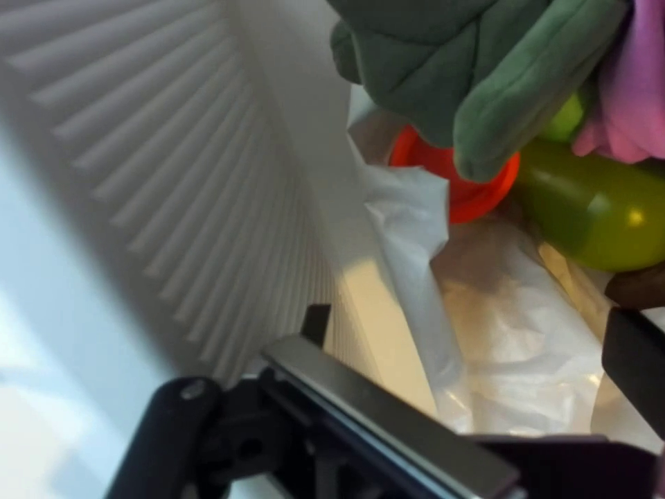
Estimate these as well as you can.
- For pixel <153, 453> and pixel <158, 346>, whose distance to the camera is larger? Format: JSON
- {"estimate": "pixel <158, 346>"}
- Would you say pixel <580, 168> sits under 8cm away from the camera? Format: JSON
- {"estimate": false}
- Who is nearer to the camera, pixel <384, 74> or pixel <530, 159>? Format: JSON
- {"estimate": "pixel <384, 74>"}
- Which sits closer to the camera, pixel <594, 366> or pixel <615, 156>, in this frame? Format: JSON
- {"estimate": "pixel <615, 156>"}
